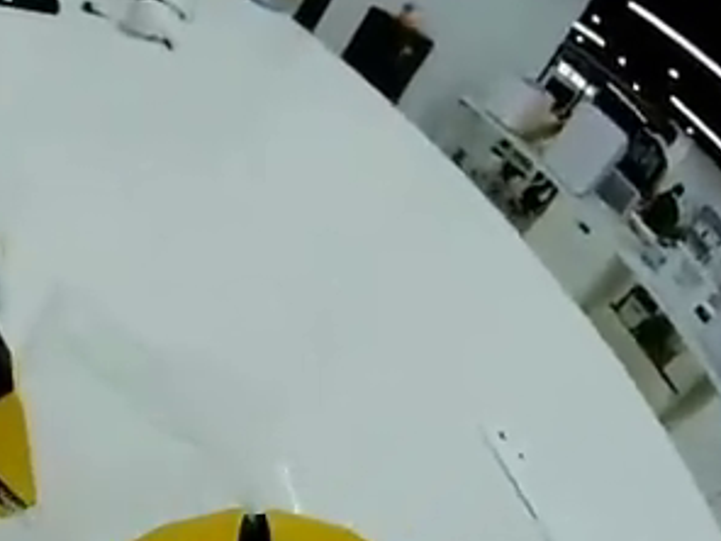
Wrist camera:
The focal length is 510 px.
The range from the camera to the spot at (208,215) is 0.49 meters.
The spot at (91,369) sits 0.29 meters from the camera.
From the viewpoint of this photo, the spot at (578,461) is 0.58 meters away.
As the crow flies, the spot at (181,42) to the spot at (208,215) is 0.51 meters.
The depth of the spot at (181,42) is 0.81 meters.
